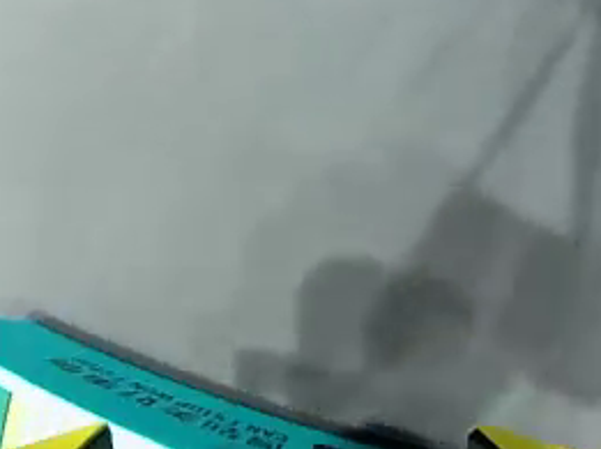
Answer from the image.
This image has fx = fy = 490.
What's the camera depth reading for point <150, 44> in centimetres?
38.6

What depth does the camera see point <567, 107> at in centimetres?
35.1

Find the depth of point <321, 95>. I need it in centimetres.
36.3

